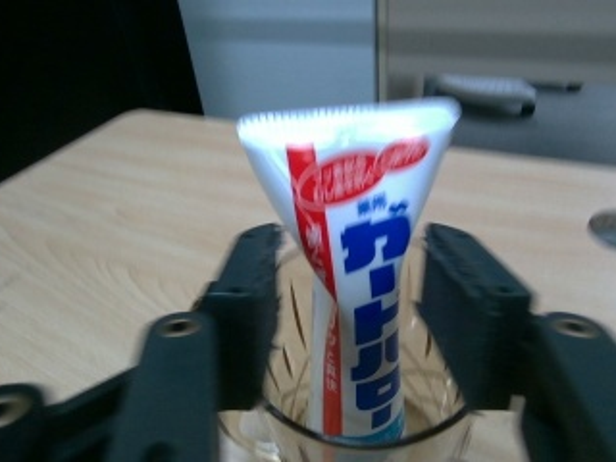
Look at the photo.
Query: Is the spot at (120,87) farther from the camera than the tube located at (353,260), or is it the other way around? Reply in plain English.
Result: The spot at (120,87), it's more distant.
Query: how far is the spot at (451,347) from the tube located at (353,260) in real life
(Unit: inches) Reply in plain English.
Result: It comes to 1.0 inches.
Query: The spot at (547,143) or the spot at (603,49): which one is nearer the camera? Reply in plain English.
Result: Should be the spot at (603,49).
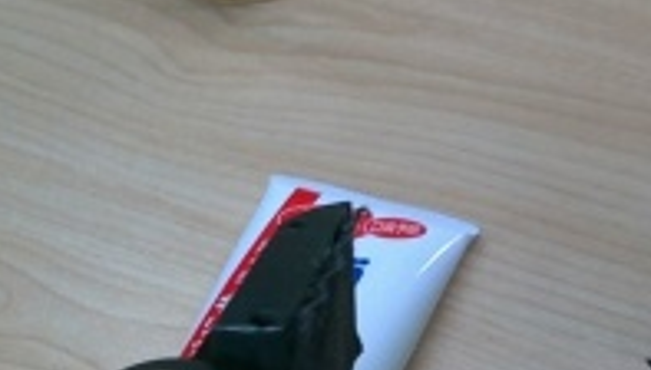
Query: Is the spot at (160,123) farther from the camera than the spot at (566,113), or is it the other way around? Reply in plain English.
Result: The spot at (160,123), it's more distant.
Query: how far is the spot at (606,358) from the spot at (318,67) in real life
(Unit: inches) Reply in plain English.
Result: It comes to 5.3 inches.
Query: The spot at (421,209) or the spot at (606,358): which one is nearer the camera? Reply in plain English.
Result: Should be the spot at (606,358).
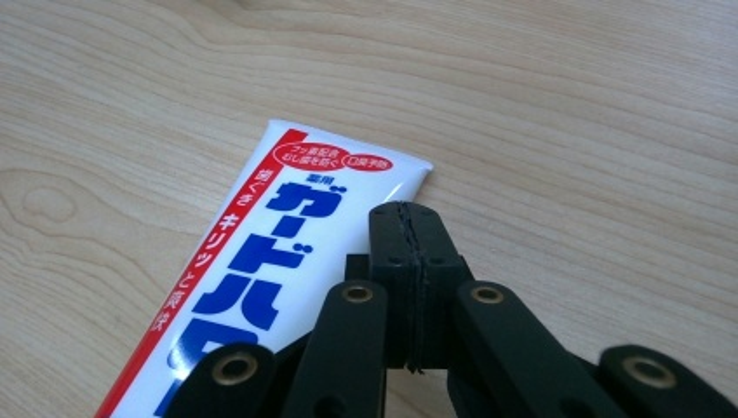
Query: Is the spot at (667,107) farther from the camera than the spot at (272,235), or is it the other way around? Reply in plain English.
Result: The spot at (667,107), it's more distant.
Query: how far is the toothpaste tube located at (261,262) from the spot at (679,310) in real life
(Unit: inches) Reply in plain English.
Result: It comes to 4.7 inches.
Query: The spot at (406,188) or the toothpaste tube located at (261,262): which one is nearer the camera? Reply in plain English.
Result: Should be the toothpaste tube located at (261,262).
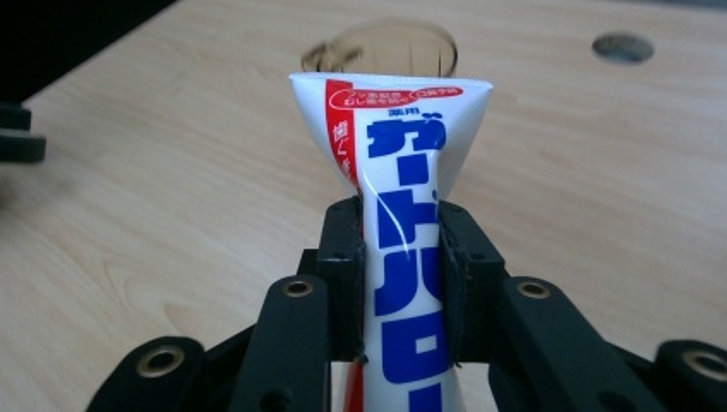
Query: Is the spot at (126,261) farther from the camera than the spot at (624,52), or is it the other way around? Reply in plain English.
Result: The spot at (624,52), it's more distant.
Query: how far is the white toothpaste tube located at (403,196) from the spot at (278,122) in real life
(Unit: inches) Reply in plain English.
Result: It comes to 10.9 inches.
Query: The spot at (604,241) or the white toothpaste tube located at (403,196): which one is nearer the camera? Reply in plain English.
Result: Should be the white toothpaste tube located at (403,196).
